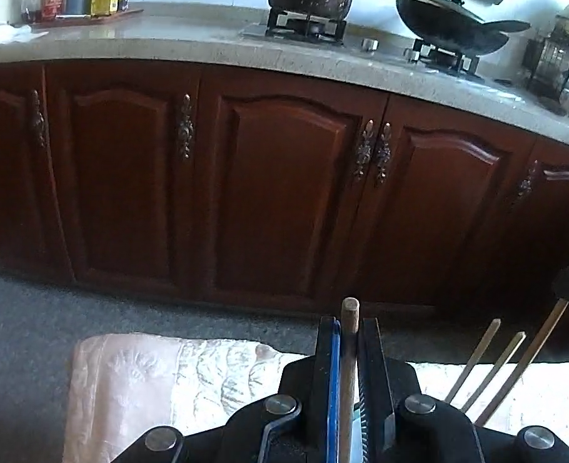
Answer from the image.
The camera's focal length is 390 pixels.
If you stretched a string from the point at (138, 12) straight to the pale embroidered cloth at (143, 393), how long would it be? No need to be exact. Answer: Around 1115 mm.
What is the distance between the camera and the point at (338, 240)? No need to be exact. Answer: Around 955 mm.
Let me know the depth of the point at (320, 207). No need to be exact. Answer: Around 903 mm.
distance from the point at (448, 137) to the wok at (453, 17)? No need to be exact. Answer: Around 308 mm.
